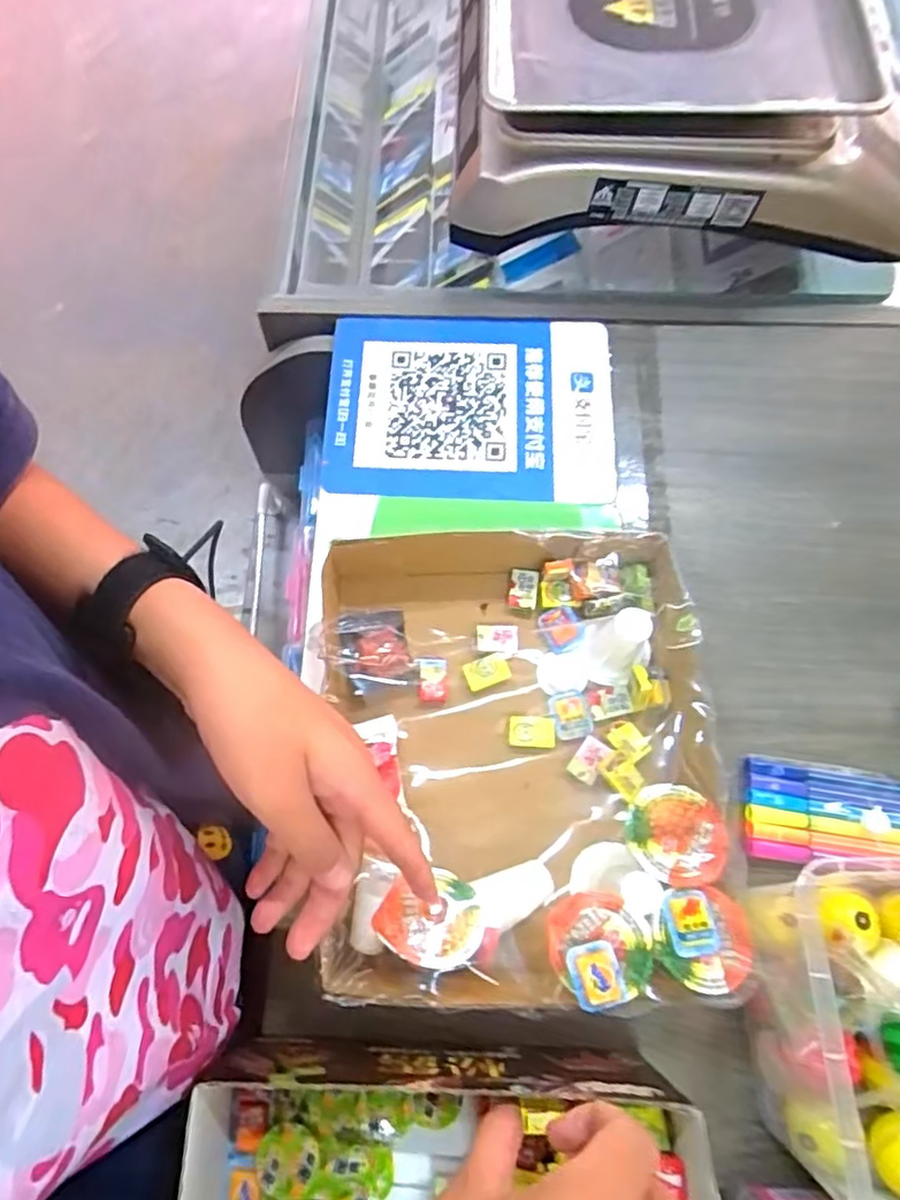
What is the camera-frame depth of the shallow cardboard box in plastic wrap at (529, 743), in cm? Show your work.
Edge pixels: (529, 532), (529, 1010)
True size across the view ≈ 26.2 cm
Apparent size = 1010 - 532 = 478 px
Focal length ≈ 660 px
Depth = focal length × true size / apparent size = 660 × 26.2 / 478 = 36.2 cm
